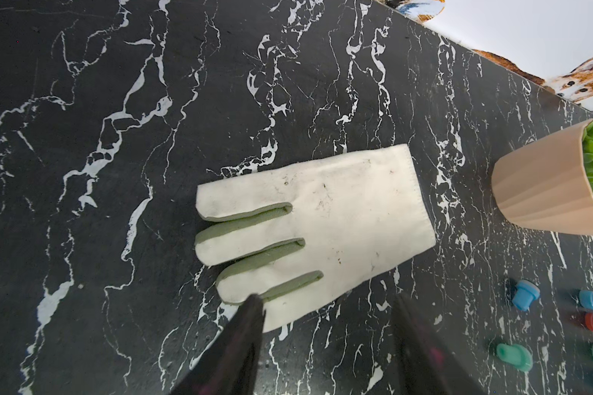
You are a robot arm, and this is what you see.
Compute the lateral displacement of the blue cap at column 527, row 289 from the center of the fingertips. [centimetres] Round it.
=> Estimate: 27 centimetres right.
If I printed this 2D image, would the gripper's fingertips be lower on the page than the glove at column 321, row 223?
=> Yes.
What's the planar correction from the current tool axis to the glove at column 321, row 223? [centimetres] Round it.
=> It's 1 centimetre left and 8 centimetres down in the gripper's frame.
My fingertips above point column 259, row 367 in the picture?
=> Yes.
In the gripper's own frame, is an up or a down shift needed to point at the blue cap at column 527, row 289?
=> The gripper should go down.
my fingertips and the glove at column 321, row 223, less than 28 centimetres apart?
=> Yes
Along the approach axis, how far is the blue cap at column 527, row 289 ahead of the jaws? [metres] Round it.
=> 0.18 metres or so.
